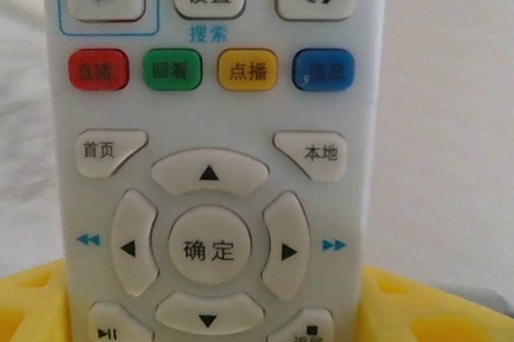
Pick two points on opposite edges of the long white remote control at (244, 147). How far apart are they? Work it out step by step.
Actual size: about 5.0 cm
Edges: (57, 147), (372, 147)
Size in the image = 372 - 57 = 315 px
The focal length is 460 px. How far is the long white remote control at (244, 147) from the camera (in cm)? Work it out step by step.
Distance = focal length * actual size / size in the image = 460 * 5.0 / 315 = 7.3 cm
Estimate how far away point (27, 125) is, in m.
0.57
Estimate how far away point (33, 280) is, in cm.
8.2
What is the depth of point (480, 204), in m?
0.68
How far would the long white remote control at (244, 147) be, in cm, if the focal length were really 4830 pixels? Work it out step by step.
Distance = focal length * actual size / size in the image = 4830 * 5.0 / 315 = 76.7 cm
